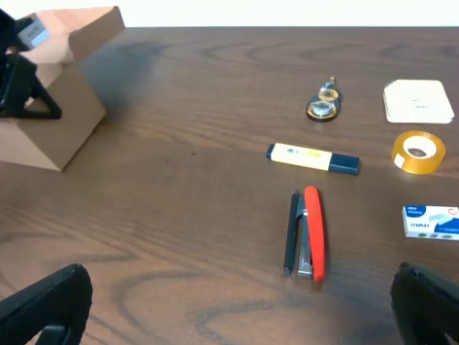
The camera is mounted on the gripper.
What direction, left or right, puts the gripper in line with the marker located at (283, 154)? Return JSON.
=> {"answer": "right"}
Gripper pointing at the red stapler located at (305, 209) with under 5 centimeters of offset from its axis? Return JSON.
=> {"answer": false}
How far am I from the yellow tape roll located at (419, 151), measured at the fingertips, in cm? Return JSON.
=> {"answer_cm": 36.0}
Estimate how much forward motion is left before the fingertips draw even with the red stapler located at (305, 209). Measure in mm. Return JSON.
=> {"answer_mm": 228}
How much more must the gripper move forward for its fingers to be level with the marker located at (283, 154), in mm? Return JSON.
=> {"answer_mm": 311}
